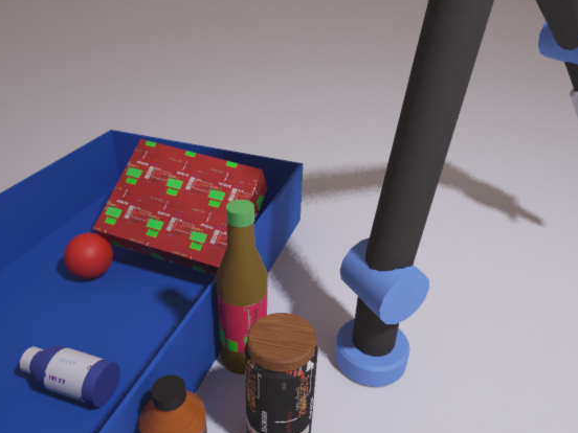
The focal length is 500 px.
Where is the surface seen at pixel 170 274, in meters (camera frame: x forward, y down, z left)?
(0.792, 0.092, 0.189)

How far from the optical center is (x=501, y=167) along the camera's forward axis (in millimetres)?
1166

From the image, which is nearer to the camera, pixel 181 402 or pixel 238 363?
pixel 181 402

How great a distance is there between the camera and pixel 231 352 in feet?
2.02

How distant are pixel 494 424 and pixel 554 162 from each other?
826 millimetres

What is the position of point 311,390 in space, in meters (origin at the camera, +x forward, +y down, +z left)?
(0.500, 0.175, -0.023)

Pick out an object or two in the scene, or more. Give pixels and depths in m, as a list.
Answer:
- bottle (174, 424): 0.450 m
- jar (280, 384): 0.469 m

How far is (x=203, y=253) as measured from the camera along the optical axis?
722 millimetres

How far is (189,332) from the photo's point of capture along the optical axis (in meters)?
0.55

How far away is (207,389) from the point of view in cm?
61.2

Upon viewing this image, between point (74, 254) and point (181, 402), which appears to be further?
point (74, 254)

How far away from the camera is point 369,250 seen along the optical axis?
22.12 inches

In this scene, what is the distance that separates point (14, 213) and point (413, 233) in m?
0.63

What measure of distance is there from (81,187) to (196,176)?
0.29m

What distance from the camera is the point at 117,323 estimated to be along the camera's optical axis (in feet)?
2.29

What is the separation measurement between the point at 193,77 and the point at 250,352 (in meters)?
1.39

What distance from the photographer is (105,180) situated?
992 mm
